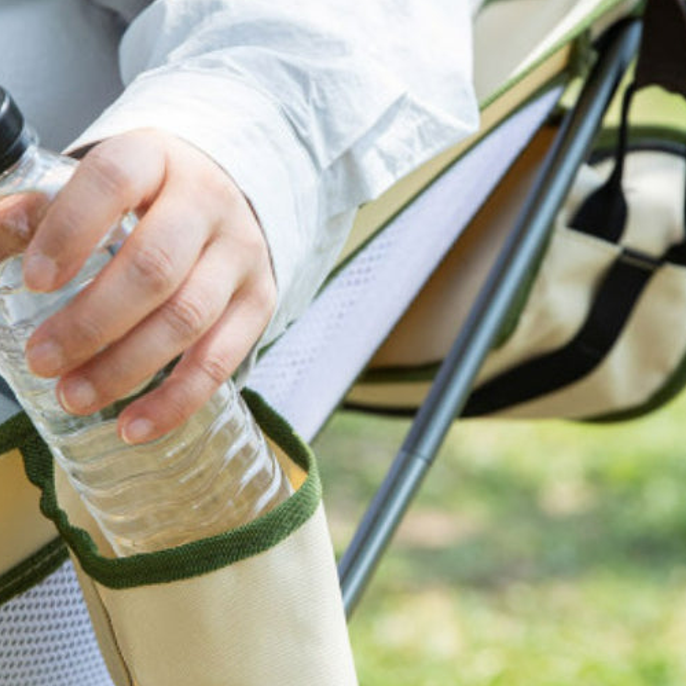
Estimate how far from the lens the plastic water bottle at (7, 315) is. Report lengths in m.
around 0.713 meters
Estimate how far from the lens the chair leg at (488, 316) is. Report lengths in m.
around 0.941 meters
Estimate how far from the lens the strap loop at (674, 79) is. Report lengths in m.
around 0.969 meters
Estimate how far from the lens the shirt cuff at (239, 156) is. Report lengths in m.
around 0.717 meters
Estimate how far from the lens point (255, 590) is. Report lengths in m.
around 0.721 meters
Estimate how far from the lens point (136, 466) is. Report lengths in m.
around 0.751 meters
